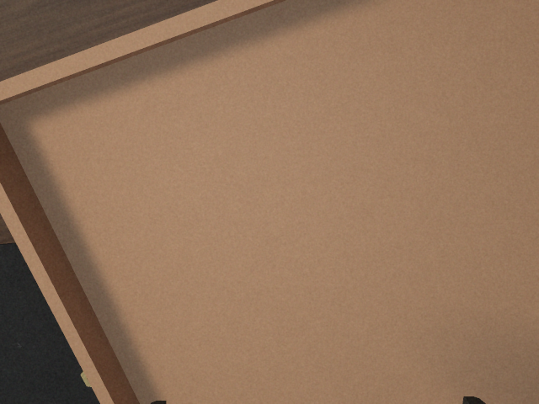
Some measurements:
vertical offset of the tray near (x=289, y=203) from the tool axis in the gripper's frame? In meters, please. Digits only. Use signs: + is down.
-0.015
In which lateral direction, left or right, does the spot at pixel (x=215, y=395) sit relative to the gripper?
left
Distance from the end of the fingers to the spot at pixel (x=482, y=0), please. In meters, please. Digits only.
0.164
